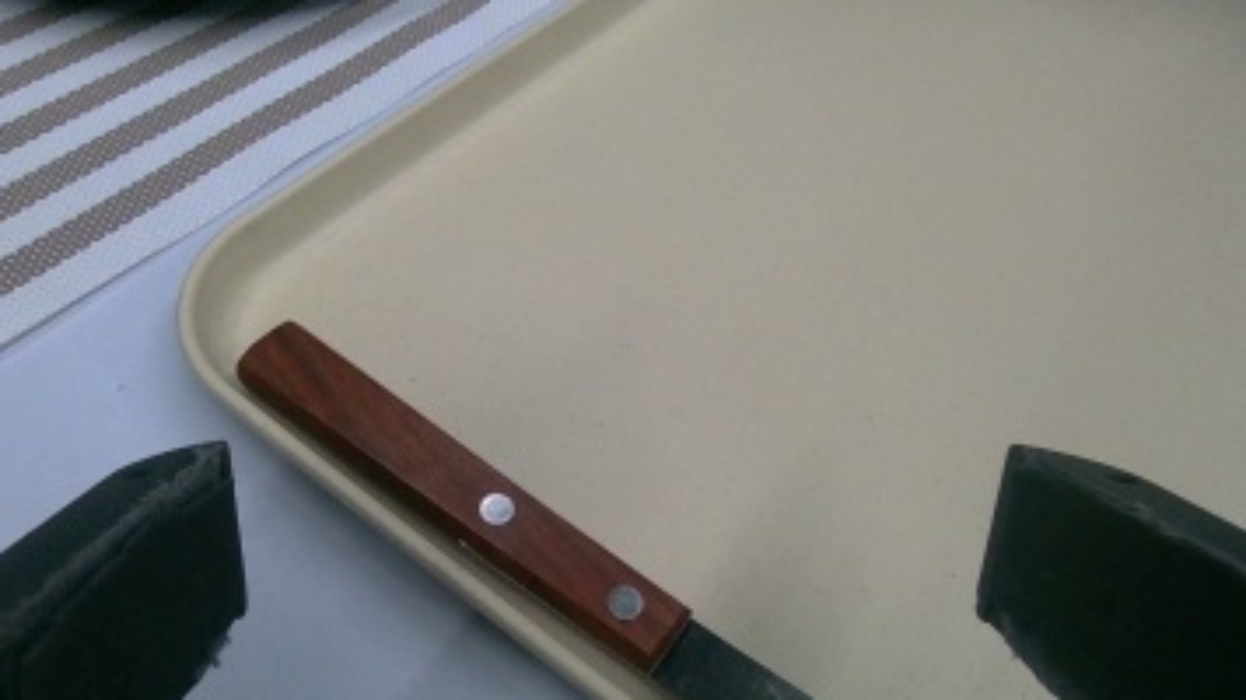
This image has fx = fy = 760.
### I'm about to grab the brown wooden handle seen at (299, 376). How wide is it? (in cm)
Approximately 1.4 cm.

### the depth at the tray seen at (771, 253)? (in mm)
Approximately 190 mm.

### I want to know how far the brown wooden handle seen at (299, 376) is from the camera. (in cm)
Approximately 14.8 cm.

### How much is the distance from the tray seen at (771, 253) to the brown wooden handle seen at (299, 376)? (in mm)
Approximately 117 mm.

